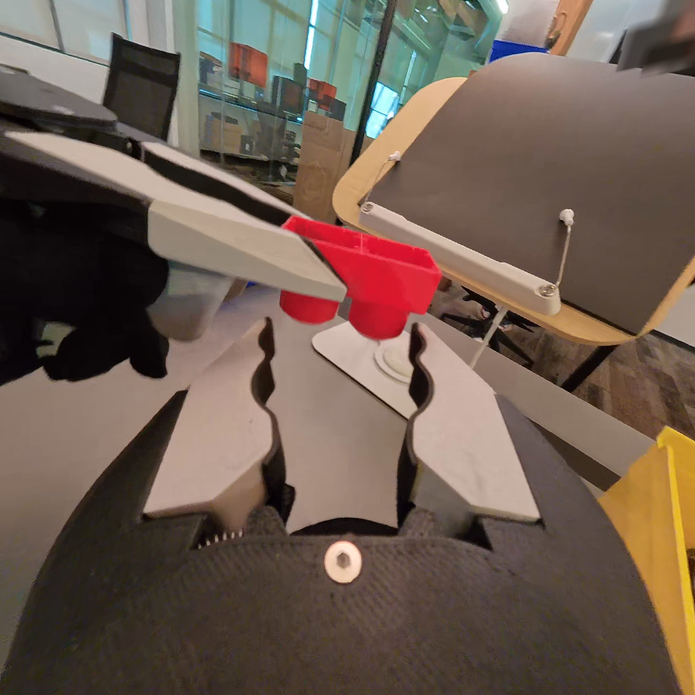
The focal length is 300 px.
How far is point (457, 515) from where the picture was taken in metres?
0.06

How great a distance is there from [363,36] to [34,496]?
6612 millimetres

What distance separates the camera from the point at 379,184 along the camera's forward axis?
0.36m

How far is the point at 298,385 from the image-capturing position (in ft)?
1.12

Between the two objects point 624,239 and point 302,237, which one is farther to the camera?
point 624,239

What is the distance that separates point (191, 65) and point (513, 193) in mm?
5446

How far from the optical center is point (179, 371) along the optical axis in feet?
1.01

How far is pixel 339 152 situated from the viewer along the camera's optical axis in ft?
9.97

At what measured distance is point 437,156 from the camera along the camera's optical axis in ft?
1.14

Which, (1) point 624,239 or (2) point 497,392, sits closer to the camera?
(1) point 624,239

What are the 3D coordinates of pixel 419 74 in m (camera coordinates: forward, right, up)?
(4.511, 1.028, 3.939)

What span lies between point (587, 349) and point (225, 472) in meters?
3.29

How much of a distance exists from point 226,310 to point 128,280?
329 millimetres

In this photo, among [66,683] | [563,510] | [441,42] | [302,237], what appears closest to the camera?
[66,683]

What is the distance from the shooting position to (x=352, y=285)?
0.12m

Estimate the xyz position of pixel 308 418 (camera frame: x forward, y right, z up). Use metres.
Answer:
(0.306, -0.040, -0.072)

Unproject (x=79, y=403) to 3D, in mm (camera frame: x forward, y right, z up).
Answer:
(251, -226, -48)

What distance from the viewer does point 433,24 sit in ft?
13.83

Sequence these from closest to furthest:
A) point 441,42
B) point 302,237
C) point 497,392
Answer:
point 302,237 → point 497,392 → point 441,42

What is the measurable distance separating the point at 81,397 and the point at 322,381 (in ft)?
0.73

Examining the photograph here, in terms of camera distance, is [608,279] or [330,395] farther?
[330,395]

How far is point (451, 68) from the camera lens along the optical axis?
13.985ft

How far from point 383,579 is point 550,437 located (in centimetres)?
42.7
